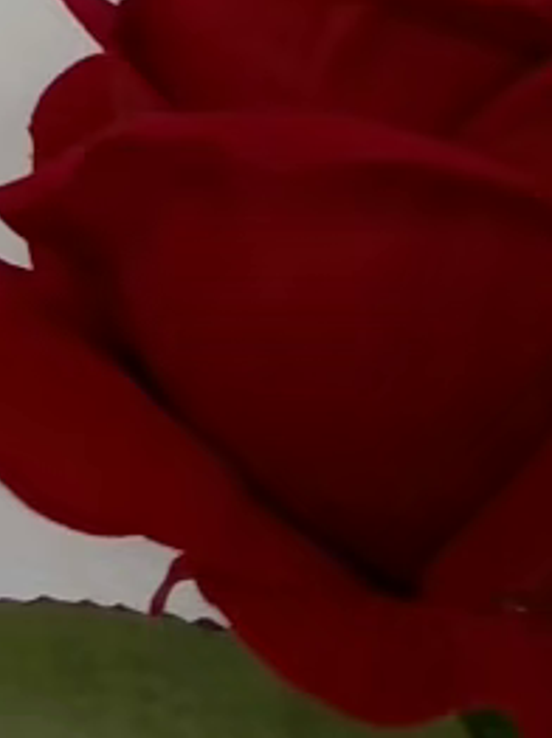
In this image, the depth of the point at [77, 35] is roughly 0.137 m.
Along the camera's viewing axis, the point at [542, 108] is 0.090 m out.
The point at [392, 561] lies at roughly 0.100 m from the camera.
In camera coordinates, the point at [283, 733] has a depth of 0.097 m.
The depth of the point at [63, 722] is 0.097 m.
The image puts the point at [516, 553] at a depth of 0.094 m.
